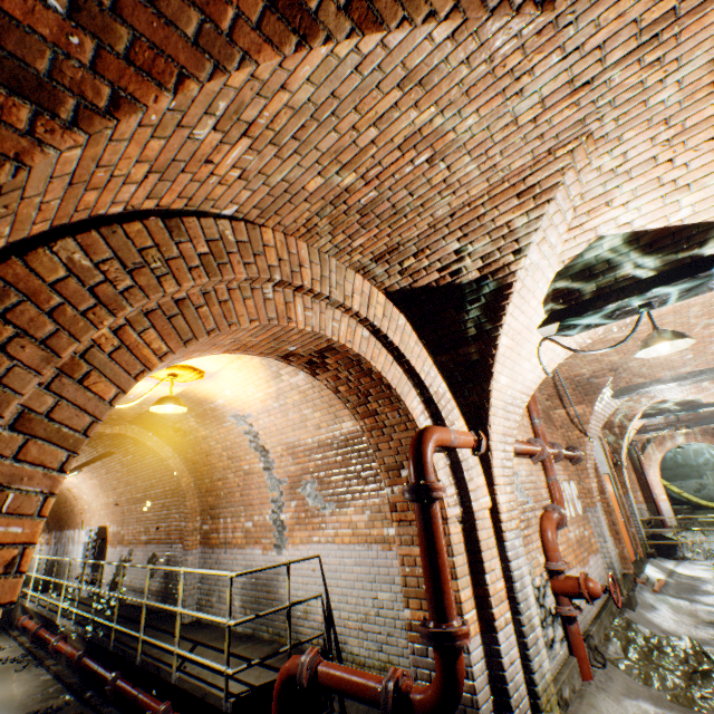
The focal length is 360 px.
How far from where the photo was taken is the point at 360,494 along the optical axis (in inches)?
199

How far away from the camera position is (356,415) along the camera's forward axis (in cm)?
394

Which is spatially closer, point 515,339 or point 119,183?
point 119,183

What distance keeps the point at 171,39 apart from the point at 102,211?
0.87m

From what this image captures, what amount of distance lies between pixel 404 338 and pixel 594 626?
5396mm

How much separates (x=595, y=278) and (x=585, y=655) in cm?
458

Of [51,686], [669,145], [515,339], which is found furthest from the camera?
[51,686]

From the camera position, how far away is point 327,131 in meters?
2.00

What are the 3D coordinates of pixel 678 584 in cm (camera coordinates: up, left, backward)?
(-551, -781, -866)

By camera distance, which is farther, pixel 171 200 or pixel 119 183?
pixel 171 200

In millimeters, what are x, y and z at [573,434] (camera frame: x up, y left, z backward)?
(-1647, -4608, -7582)

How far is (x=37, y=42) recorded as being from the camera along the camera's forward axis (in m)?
1.07

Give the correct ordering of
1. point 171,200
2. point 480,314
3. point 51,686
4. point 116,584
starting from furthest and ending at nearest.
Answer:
point 116,584, point 51,686, point 480,314, point 171,200

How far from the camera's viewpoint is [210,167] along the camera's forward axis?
1.90 m

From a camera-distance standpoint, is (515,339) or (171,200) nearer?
(171,200)

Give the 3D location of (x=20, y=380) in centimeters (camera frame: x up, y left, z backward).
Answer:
(-9, 126, -134)

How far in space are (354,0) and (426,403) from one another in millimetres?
3140

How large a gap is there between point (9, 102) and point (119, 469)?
36.3 ft

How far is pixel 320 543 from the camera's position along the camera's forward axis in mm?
5410

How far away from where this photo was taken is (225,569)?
688 centimetres

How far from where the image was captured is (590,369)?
6.70 metres

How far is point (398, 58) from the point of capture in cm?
170

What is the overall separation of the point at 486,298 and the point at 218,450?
5.86m
